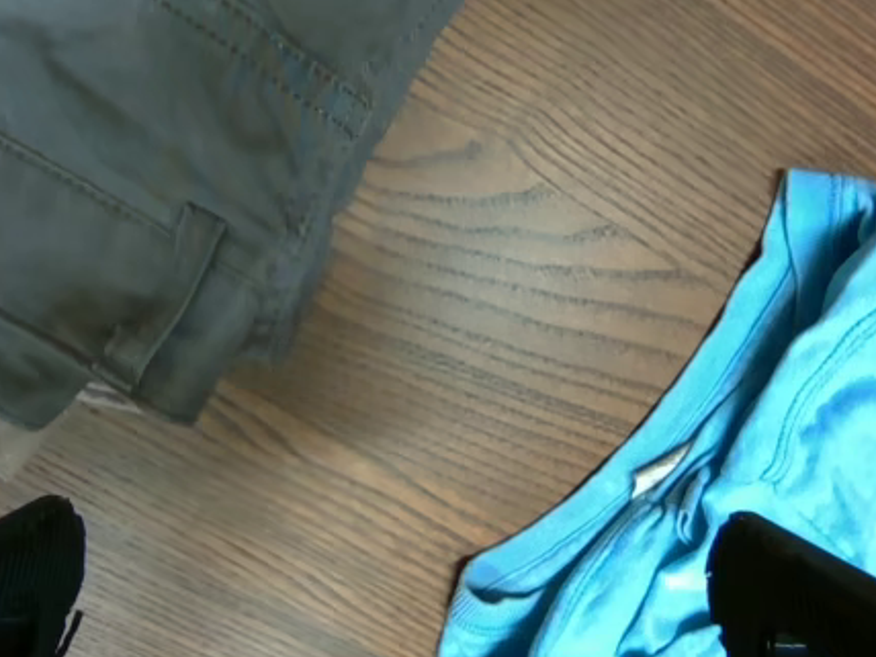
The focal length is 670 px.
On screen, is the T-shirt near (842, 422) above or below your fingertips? Above.
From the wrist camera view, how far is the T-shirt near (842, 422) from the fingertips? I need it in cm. Around 24 centimeters.
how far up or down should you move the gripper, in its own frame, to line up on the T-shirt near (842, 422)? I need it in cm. Down: 8 centimeters.
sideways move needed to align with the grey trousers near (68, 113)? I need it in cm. Left: 8 centimeters.
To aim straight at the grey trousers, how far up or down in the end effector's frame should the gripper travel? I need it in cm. Up: 4 centimeters.
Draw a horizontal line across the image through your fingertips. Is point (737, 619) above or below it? Below.
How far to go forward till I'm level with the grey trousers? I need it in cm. Around 9 centimeters.
